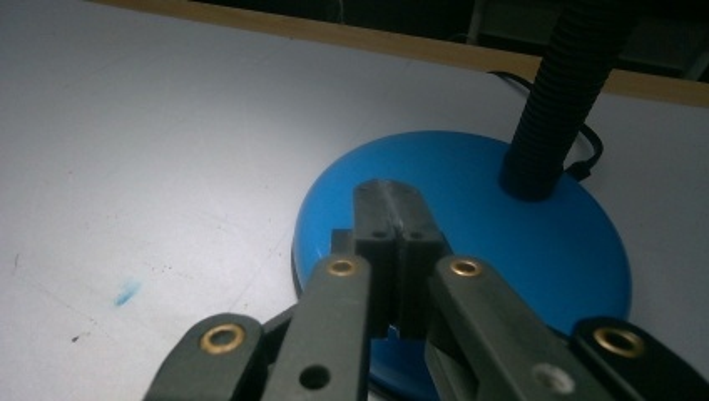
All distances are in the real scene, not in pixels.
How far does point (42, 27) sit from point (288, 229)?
1.308 ft

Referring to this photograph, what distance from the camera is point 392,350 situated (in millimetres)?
121

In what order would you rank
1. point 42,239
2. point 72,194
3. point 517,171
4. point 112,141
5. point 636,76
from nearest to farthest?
point 517,171 → point 42,239 → point 72,194 → point 112,141 → point 636,76

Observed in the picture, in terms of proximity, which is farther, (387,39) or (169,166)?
(387,39)

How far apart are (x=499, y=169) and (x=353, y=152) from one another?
7.2 cm

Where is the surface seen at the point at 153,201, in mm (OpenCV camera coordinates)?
(-110, 1, 199)

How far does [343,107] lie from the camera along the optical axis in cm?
26.3

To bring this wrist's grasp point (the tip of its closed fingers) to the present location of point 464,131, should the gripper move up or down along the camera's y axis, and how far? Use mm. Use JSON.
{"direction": "up", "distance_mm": 52}

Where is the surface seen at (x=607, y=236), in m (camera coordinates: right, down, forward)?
(0.103, 0.015, 0.146)

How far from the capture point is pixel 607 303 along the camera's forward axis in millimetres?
127

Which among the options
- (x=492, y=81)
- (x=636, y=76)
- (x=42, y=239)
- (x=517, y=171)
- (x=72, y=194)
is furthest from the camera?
(x=636, y=76)

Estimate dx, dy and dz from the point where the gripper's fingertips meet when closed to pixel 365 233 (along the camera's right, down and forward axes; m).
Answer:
(-0.006, 0.001, -0.030)

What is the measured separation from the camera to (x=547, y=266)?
0.14 metres

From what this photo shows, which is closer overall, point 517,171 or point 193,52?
point 517,171

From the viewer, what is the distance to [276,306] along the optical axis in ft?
0.51

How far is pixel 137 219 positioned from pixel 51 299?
0.164ft

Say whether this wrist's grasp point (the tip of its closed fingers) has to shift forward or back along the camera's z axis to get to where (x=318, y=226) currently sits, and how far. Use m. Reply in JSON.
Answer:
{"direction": "forward", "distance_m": 0.041}

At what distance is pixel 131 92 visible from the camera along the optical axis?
28.3 centimetres

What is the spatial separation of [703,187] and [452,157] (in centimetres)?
14.9

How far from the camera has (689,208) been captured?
0.628 ft

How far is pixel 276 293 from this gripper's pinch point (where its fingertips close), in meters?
0.07

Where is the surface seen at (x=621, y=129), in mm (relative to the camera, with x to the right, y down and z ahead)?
(179, -47, 241)

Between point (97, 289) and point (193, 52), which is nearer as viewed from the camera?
point (97, 289)

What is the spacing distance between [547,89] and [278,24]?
0.34 m

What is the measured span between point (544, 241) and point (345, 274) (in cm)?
10.8

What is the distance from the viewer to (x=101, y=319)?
150mm

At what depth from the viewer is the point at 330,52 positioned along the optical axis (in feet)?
1.08
